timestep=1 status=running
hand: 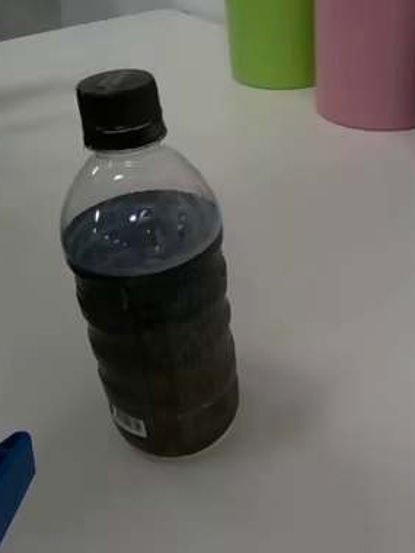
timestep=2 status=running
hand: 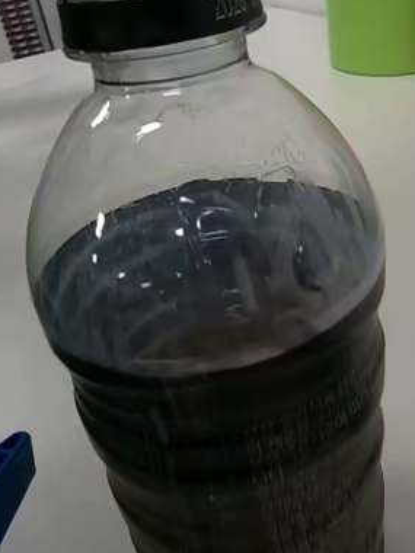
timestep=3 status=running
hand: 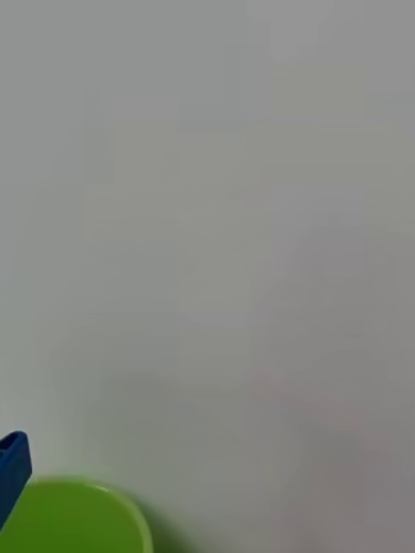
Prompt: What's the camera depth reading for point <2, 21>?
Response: Around 26.3 cm.

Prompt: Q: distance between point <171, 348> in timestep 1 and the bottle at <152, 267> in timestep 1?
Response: Around 4.2 cm.

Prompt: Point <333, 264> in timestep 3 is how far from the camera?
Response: Around 19.9 cm.

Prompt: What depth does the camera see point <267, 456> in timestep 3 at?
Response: Around 24.8 cm.

